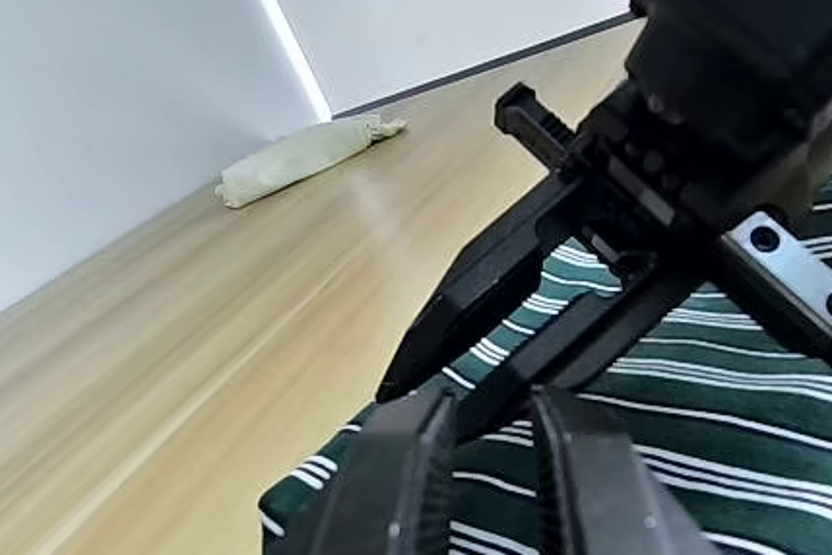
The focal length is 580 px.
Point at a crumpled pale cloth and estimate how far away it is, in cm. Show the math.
Location: (307, 154)
Opposite edges: (216, 193), (381, 120)
Apparent span = √((381 - 216)² + (193 - 120)²) = 180 px
Real span ≈ 19.7 cm
Distance from the camera = focal length · real span / apparent span = 580 · 19.7 / 180 = 63.5 cm
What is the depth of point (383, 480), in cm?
7.1
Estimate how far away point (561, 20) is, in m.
0.83
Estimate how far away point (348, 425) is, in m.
0.24
